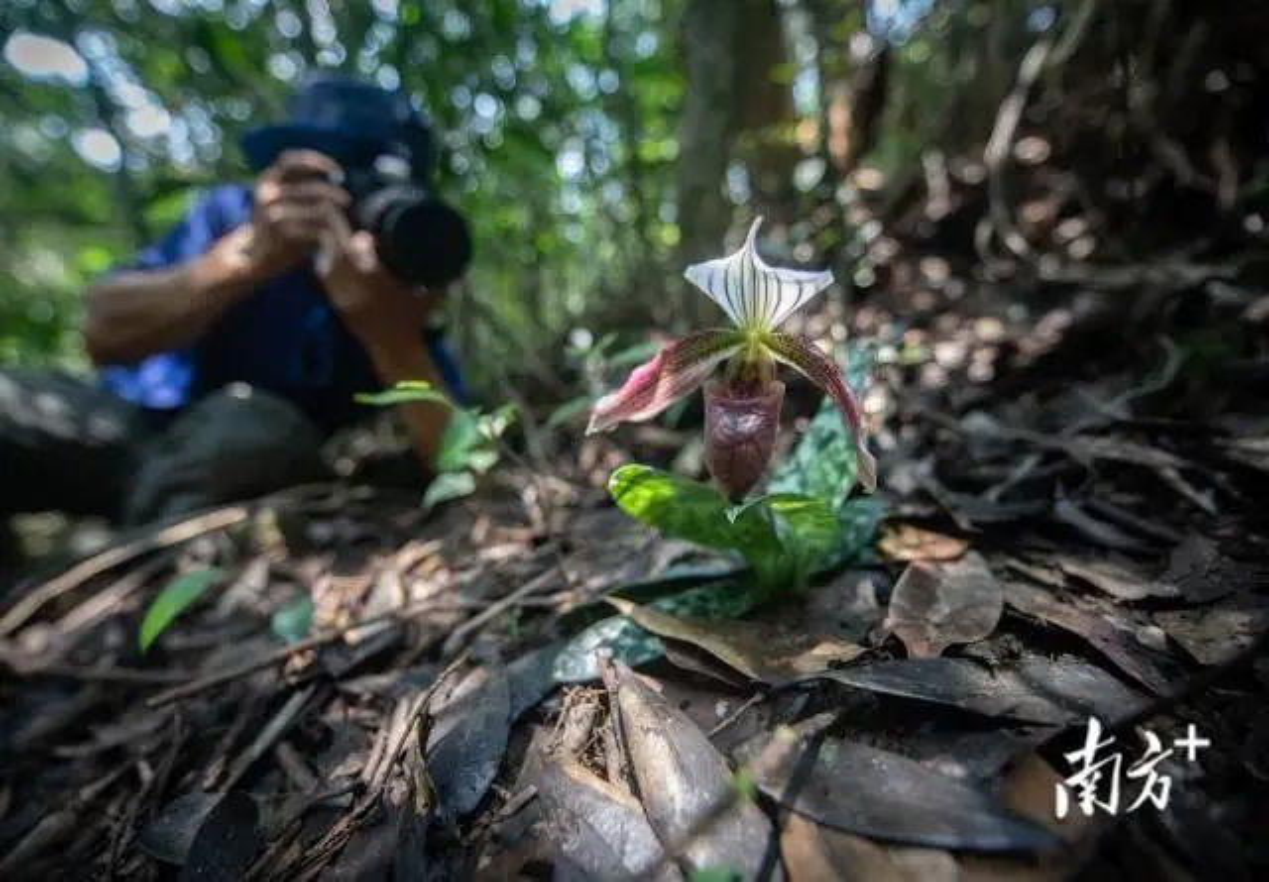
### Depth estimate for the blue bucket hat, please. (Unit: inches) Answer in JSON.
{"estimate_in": 43.8}

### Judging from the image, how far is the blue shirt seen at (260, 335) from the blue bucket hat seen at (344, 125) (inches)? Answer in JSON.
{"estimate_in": 17.6}

